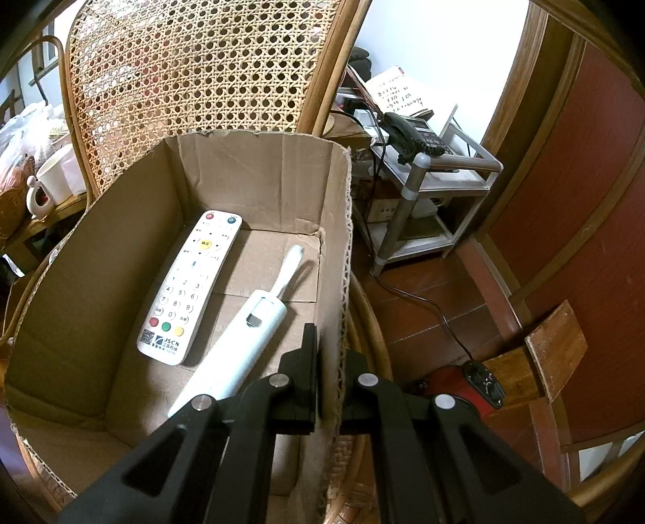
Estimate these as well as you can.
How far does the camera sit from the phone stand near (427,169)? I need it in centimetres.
45.0 cm or so.
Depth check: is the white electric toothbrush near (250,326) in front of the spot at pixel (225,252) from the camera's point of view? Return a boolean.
True
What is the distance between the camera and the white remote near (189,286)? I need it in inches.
The white remote near (189,286) sits about 7.0 in away.
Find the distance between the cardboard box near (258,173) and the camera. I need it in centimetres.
It's 19.8 cm away.
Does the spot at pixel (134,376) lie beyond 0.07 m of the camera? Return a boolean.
True
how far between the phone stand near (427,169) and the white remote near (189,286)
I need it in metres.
Somewhere around 0.475 m.
